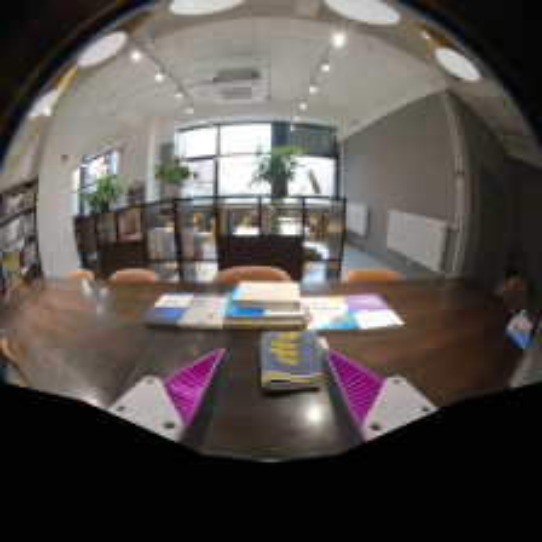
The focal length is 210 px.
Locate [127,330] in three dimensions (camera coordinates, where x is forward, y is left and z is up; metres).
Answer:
(0.613, 0.525, -0.218)

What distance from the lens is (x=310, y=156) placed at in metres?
5.63

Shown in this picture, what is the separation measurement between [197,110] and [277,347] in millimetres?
6562

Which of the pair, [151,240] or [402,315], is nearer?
[402,315]

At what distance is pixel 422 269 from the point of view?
2.67m

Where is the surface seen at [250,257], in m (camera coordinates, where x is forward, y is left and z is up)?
(1.812, 0.180, 0.109)

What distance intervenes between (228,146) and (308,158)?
241.8 cm

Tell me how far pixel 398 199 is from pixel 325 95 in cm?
319.6

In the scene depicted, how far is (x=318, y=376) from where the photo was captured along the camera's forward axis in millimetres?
449

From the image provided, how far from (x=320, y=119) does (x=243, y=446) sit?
645.7 centimetres

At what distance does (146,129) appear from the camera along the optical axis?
14.435 ft

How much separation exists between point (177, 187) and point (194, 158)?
15.668ft

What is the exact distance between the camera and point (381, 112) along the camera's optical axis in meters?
2.94

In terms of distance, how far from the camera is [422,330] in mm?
616

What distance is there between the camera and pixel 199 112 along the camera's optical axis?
447.9 centimetres

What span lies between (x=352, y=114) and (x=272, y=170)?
180.32 inches

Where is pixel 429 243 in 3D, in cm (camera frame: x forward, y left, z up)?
(235.0, -223.1, 38.3)

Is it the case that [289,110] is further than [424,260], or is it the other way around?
[289,110]

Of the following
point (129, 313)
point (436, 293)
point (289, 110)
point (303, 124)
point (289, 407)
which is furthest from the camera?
point (303, 124)

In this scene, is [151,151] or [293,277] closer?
[293,277]

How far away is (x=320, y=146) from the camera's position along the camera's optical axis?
5.52 m

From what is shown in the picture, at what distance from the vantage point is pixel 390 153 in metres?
3.11

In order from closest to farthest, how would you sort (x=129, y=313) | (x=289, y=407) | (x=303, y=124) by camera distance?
(x=289, y=407), (x=129, y=313), (x=303, y=124)
